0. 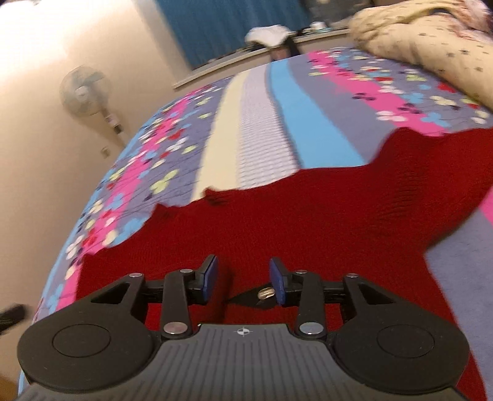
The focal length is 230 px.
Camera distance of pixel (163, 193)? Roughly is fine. 48 centimeters
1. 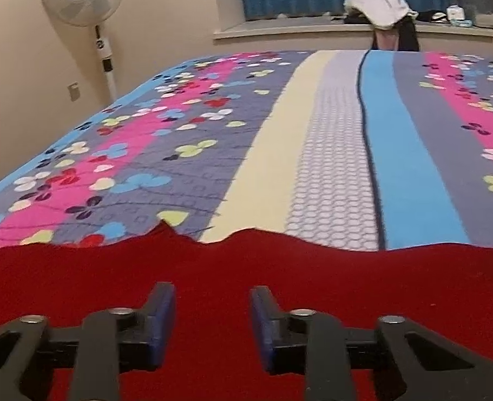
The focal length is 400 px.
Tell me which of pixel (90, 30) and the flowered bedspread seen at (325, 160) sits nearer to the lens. The flowered bedspread seen at (325, 160)
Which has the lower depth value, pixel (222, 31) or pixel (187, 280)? Pixel (187, 280)
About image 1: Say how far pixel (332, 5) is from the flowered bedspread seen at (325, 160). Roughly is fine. 225 centimeters
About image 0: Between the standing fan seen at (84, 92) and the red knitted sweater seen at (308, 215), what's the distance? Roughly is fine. 189 centimeters
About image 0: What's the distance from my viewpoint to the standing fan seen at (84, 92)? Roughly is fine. 130 centimeters
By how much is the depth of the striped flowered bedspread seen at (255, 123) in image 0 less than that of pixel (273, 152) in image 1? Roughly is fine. 10 centimeters
